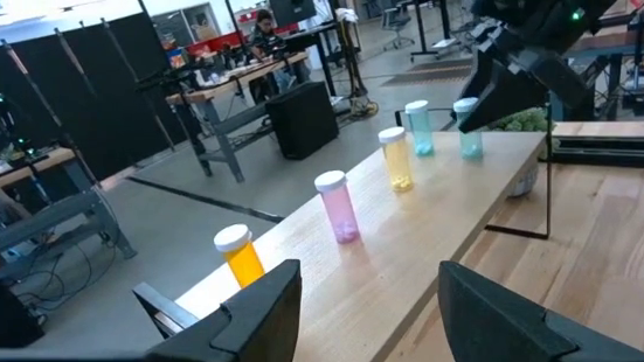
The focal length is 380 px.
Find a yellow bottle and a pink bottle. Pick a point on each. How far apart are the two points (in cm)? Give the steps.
Yellow bottle: pixel (232, 241), depth ≈ 27.0 cm
Pink bottle: pixel (331, 181), depth ≈ 31.2 cm
Gap across the image ≈ 8.3 cm
Depth gap = 31.2 - 27.0 = 4.2 cm
Distance = sqrt(gap across the image^2 + depth gap^2) = sqrt(8.3^2 + 4.2^2) = 9.3 cm
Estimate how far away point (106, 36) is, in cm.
391.7
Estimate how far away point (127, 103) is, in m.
4.153
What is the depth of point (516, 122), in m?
0.532
